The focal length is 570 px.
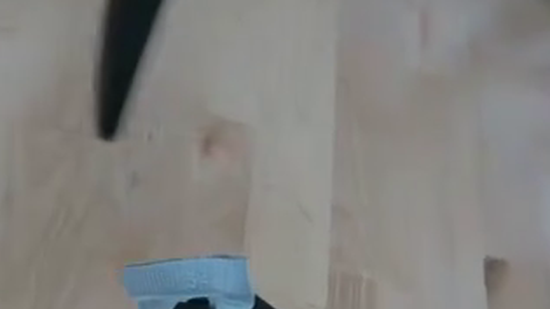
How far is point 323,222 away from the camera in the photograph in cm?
31.1

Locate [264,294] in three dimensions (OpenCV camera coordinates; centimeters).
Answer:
(-0.6, 6.9, 27.7)

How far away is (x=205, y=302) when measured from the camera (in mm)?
98

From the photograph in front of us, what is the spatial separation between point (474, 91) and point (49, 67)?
10.72 inches

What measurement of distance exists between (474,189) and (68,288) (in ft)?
0.81

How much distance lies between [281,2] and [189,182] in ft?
0.49

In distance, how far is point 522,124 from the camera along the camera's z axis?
0.41 meters

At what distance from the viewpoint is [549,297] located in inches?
13.55

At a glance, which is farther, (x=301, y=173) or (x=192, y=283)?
(x=301, y=173)

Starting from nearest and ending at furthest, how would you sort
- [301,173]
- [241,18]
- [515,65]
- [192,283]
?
1. [192,283]
2. [301,173]
3. [241,18]
4. [515,65]

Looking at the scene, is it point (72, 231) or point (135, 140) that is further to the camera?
point (135, 140)

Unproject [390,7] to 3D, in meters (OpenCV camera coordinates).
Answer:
(0.075, -0.098, 0.416)

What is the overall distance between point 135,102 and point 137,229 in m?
0.07

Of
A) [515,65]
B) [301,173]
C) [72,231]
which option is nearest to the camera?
[72,231]

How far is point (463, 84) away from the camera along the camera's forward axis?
0.41 metres

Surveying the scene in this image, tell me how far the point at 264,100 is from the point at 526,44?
22.1 cm

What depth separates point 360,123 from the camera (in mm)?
355

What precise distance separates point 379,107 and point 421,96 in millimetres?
34

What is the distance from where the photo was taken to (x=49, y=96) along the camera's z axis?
0.929 ft

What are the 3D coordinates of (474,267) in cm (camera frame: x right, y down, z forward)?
(10.9, 6.4, 33.4)

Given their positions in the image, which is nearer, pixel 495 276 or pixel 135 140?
pixel 135 140

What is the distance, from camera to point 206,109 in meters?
0.32

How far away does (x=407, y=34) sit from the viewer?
409 mm
